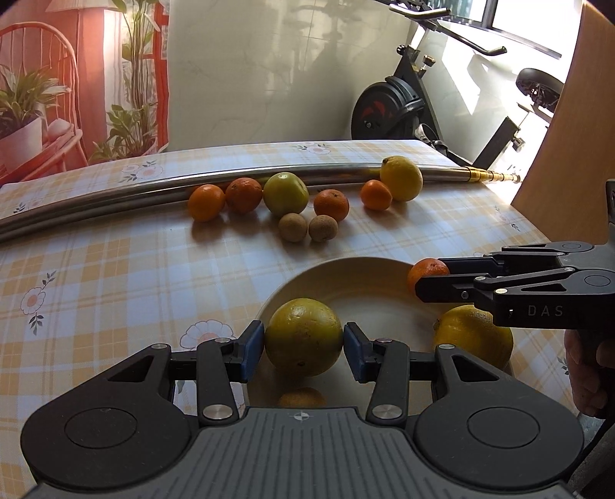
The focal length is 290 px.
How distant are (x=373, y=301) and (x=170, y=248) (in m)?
0.184

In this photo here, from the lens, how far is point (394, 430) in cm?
5.3

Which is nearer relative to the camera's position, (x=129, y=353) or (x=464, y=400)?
(x=464, y=400)

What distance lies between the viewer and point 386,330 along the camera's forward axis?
0.211 metres

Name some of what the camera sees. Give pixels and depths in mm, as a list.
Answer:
- metal pole (115, 196): 253 mm
- table (115, 276): 209 mm
- yellow-green citrus (304, 337): 134 mm
- white bowl (346, 269): 224 mm

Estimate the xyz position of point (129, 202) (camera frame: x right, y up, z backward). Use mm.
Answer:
(-183, 61, -261)

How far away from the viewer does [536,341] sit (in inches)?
8.63

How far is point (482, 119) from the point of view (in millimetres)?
982

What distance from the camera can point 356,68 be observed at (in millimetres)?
1294

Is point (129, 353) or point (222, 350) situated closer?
point (222, 350)

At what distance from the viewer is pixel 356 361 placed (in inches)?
4.32

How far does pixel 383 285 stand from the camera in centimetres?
23.3

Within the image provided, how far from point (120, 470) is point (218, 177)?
0.294 meters

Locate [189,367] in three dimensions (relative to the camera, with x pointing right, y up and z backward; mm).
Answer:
(-39, -37, -89)

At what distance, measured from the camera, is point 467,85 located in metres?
0.987

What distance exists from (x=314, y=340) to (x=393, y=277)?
12.3 cm

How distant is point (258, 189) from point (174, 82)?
45.09 inches

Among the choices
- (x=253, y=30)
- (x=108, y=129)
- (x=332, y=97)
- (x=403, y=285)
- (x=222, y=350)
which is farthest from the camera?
(x=332, y=97)
